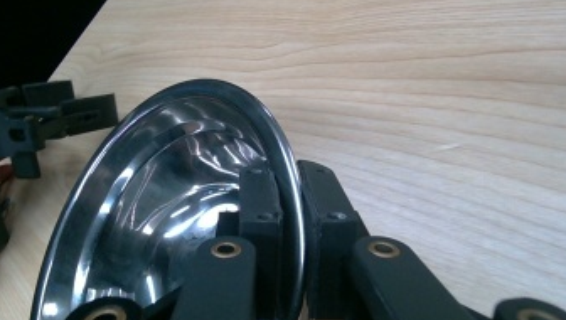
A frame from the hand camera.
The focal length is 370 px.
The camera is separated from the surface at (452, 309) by 6 cm.
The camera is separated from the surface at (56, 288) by 16 cm.
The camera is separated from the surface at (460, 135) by 14 cm.
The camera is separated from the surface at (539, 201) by 12 cm.
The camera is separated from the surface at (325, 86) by 19 cm.
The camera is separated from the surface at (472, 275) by 12 cm.
